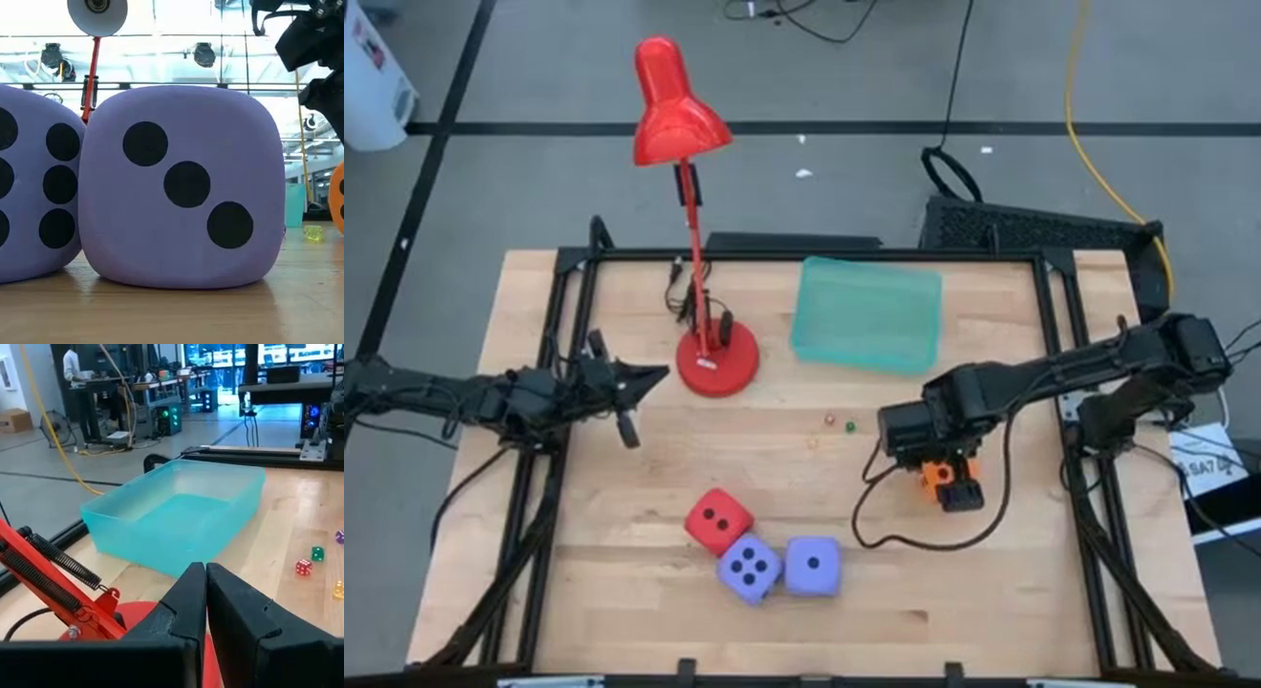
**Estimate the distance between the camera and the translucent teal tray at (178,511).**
Roughly 0.541m

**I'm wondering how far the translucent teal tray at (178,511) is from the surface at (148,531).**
Roughly 0.187m

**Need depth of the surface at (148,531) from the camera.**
Roughly 0.359m

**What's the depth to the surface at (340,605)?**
Roughly 0.308m

